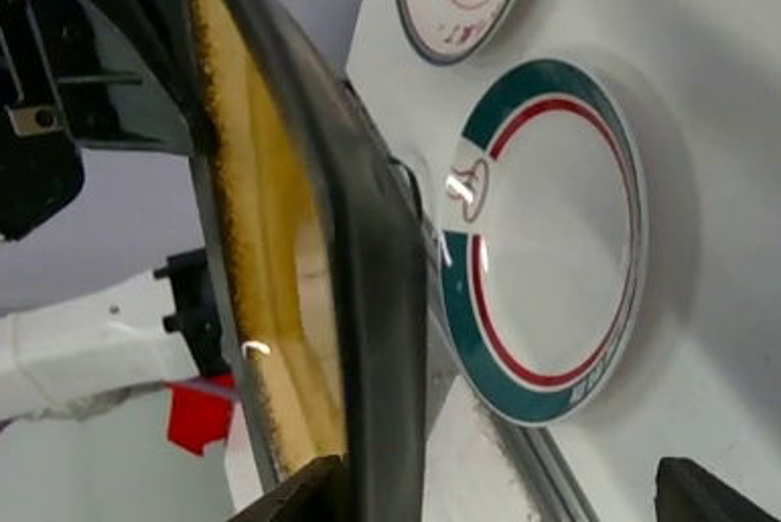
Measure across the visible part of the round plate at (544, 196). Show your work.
True size ≈ 19.2 cm
Opposite edges: (542, 59), (542, 423)
Size in pixels = 423 − 59 = 364 px
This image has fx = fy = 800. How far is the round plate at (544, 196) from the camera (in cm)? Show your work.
Depth = focal length × true size ÷ size in pixels = 800 × 19.2 ÷ 364 = 42.2 cm
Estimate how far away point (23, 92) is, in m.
0.282
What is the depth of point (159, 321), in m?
0.501
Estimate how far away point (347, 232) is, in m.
0.099
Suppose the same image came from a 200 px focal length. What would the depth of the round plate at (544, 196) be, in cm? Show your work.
Depth = focal length × true size ÷ size in pixels = 200 × 19.2 ÷ 364 = 10.5 cm
